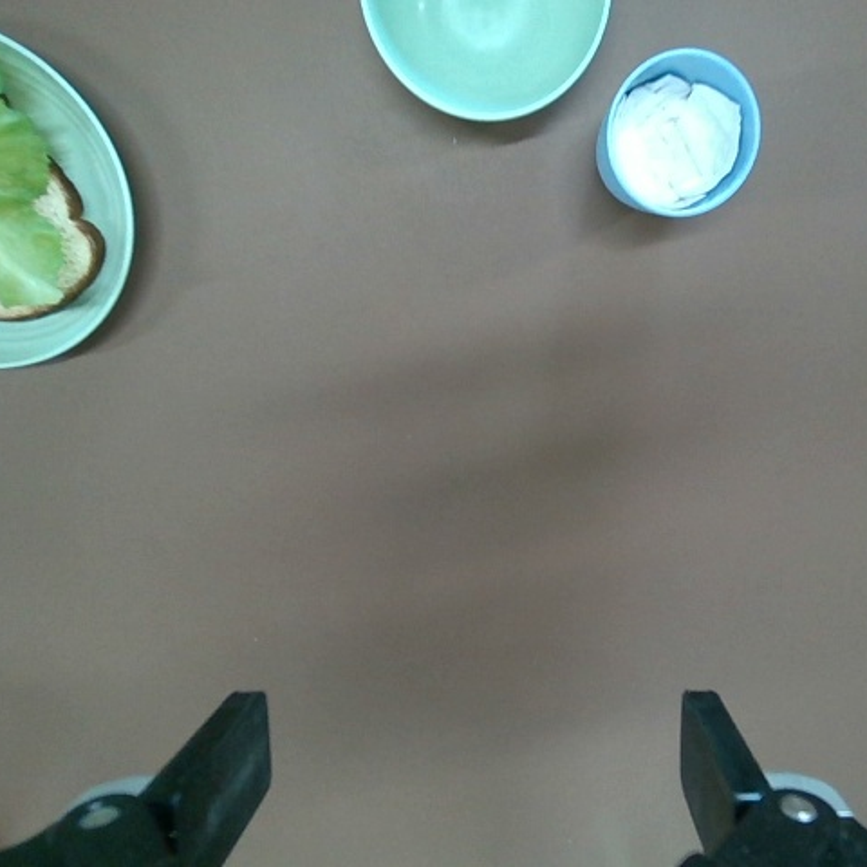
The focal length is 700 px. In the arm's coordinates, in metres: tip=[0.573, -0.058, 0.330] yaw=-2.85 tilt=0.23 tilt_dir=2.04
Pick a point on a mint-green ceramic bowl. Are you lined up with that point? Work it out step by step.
Mint-green ceramic bowl: at (475, 58)
Where the gripper would land: (484, 380)
Gap right in the image ~ 0.002 m
Gap up in the image ~ 0.199 m
Image right, in the arm's axes = (cos(yaw), sin(yaw)) = (cos(-2.85), sin(-2.85)) = (-0.958, -0.287)
Image up, in the arm's axes = (-sin(yaw), cos(yaw)) = (0.287, -0.958)
Move = gap right * image right + gap up * image up = 0.002 * (-0.958, -0.287) + 0.199 * (0.287, -0.958) = (0.055, -0.191) m
New position = tip + move = (0.573, -0.058) + (0.055, -0.191) = (0.628, -0.249) m
Distance to move = sqrt(0.055**2 + (-0.191)**2) = 0.199 m
Lined up (within 0.02 m)? 0.199 >= 0.02, so no
